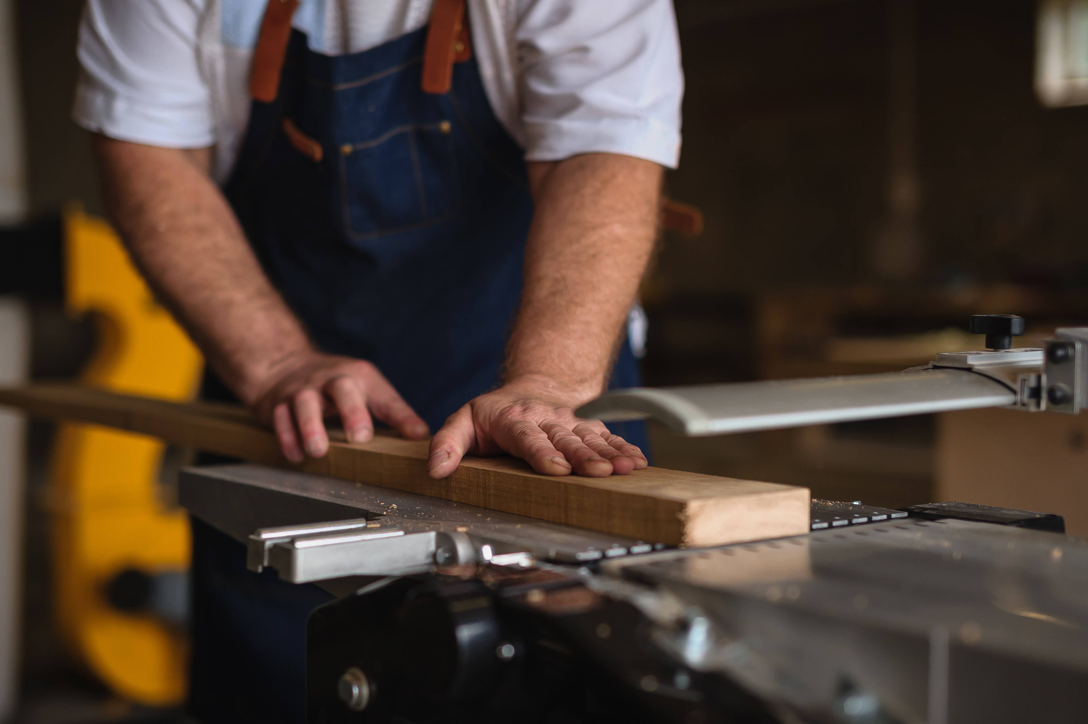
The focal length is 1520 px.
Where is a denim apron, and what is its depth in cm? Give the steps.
Position in the image: (363, 294)
Opposite edges: (249, 719), (423, 33)
Size in pixels = sqrt((423 - 249)**2 + (719 - 33)**2) = 708 px
Physical size ~ 60.0 cm
Depth = focal length * physical size / size in pixels = 1520 * 60.0 / 708 = 128.8 cm
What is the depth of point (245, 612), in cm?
123.7
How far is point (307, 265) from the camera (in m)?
1.324
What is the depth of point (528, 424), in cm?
95.7
